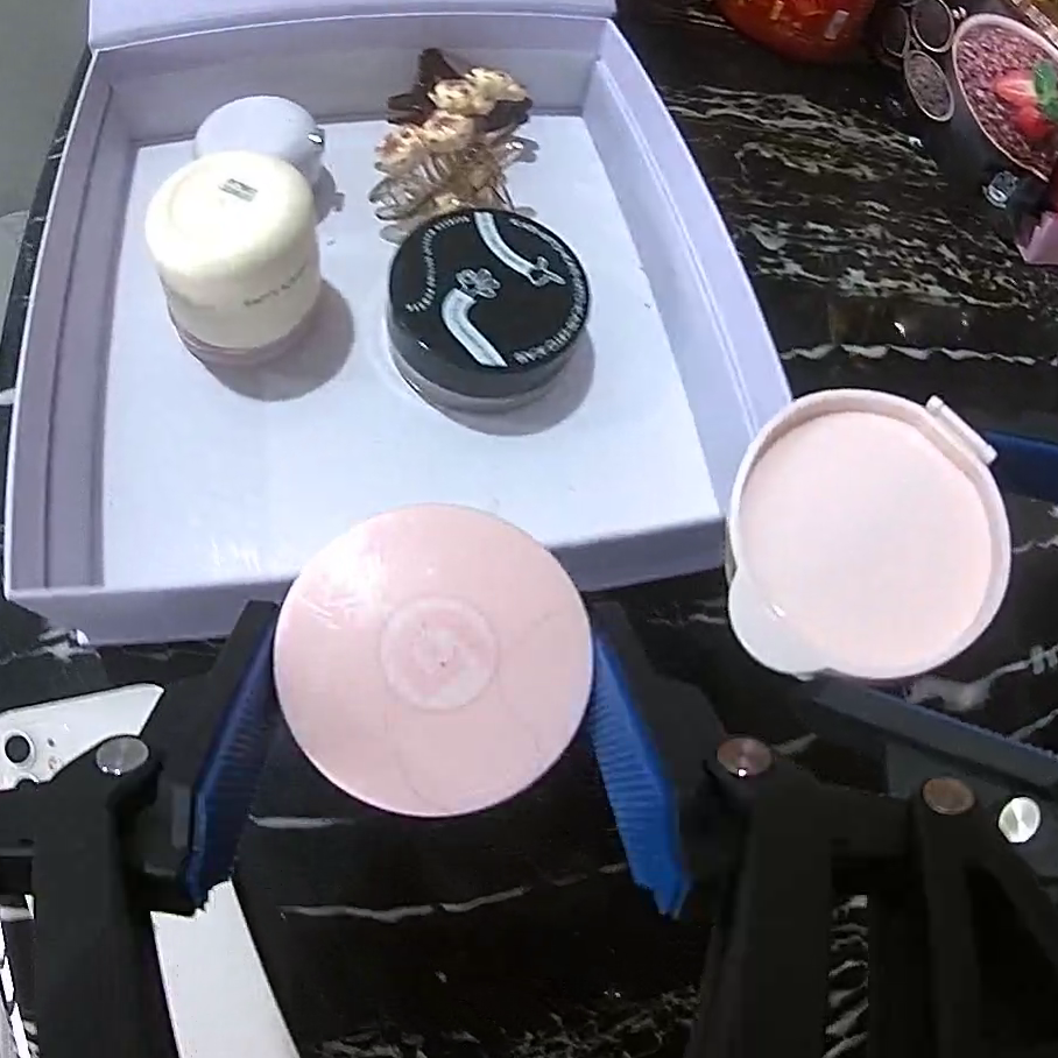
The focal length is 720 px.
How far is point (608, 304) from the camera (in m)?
0.27
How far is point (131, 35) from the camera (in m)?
0.24
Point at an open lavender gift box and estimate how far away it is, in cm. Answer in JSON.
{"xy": [704, 239], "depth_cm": 23.1}
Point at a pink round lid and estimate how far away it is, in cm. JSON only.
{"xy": [432, 658], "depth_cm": 10.5}
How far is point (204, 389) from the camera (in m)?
0.24
